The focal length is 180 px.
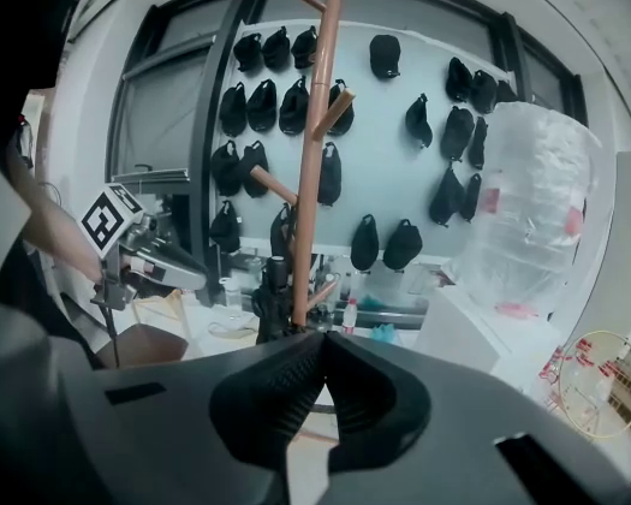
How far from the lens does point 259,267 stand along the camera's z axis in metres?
1.023

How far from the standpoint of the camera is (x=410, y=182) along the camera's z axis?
751 mm

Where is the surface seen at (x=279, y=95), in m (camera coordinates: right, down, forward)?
(-0.183, -0.744, 0.692)

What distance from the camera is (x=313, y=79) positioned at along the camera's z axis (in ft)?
0.754

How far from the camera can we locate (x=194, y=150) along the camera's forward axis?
0.708 meters

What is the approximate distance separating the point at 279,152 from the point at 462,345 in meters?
0.969

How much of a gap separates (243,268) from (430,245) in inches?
40.90

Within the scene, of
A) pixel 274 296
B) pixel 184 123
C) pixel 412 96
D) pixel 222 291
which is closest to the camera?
pixel 274 296

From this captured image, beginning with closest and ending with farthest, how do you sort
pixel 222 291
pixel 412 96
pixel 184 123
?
pixel 412 96
pixel 184 123
pixel 222 291

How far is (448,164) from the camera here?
0.695 metres

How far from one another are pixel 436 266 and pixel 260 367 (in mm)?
1093

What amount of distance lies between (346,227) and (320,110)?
2.093 feet

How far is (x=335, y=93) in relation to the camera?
640 millimetres

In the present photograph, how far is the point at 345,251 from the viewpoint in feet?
2.923

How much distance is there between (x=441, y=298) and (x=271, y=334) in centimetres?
43.5

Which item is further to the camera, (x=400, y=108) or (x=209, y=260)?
(x=209, y=260)

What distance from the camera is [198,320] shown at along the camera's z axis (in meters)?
0.847

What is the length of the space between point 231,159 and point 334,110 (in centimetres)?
74.3

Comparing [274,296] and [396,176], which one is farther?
[396,176]

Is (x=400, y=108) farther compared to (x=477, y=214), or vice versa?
(x=400, y=108)

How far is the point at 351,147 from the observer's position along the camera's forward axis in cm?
73.8

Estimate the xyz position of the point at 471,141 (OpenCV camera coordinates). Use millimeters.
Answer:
(762, -542, 620)

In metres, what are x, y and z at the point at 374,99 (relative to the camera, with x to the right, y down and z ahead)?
(0.264, -0.708, 0.654)
